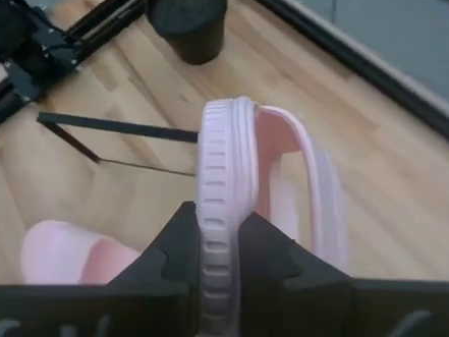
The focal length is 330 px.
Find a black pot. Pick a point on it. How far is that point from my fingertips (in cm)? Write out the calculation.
Where the fingertips would meet: at (214, 212), depth ≈ 10.9 cm
Black pot: at (185, 16), depth ≈ 46.5 cm
Forward = object depth - fingertip depth = 46.5 - 10.9 = 35.6 cm
Right of the fingertips ≈ -0.6 cm
Down from the fingertips ≈ -21.5 cm
Straight-line distance = √(forward² + right² + down²) = √(35.6² + (-0.6)² + (-21.5)²) = 41.6 cm
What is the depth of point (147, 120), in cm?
52.9
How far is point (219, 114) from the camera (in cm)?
11.1
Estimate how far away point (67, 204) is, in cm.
51.1
